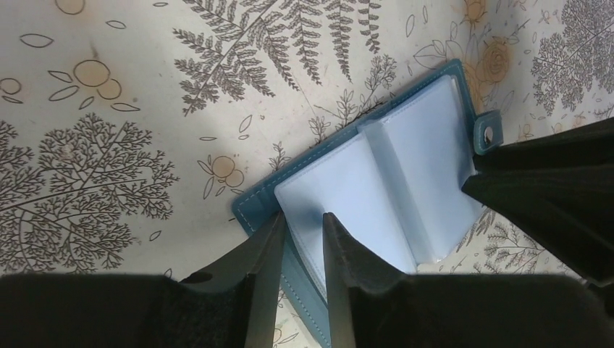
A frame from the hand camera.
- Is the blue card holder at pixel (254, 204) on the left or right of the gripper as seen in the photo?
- left
